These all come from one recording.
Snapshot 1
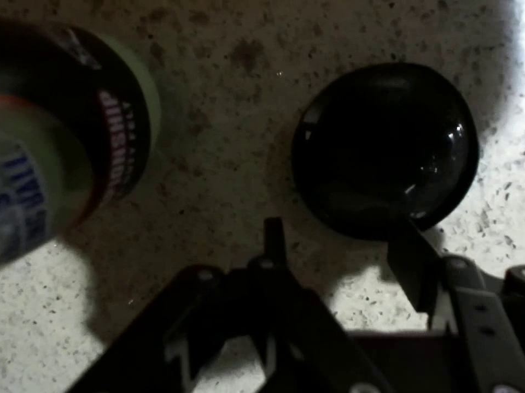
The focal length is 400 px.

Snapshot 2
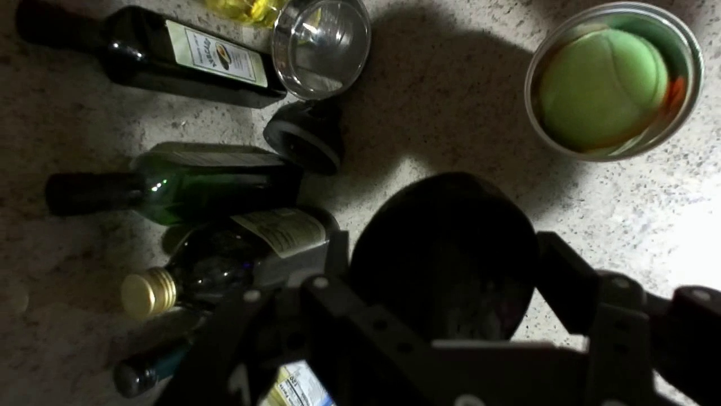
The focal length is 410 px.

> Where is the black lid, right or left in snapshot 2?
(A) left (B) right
(A)
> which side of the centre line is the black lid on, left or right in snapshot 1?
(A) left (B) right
(B)
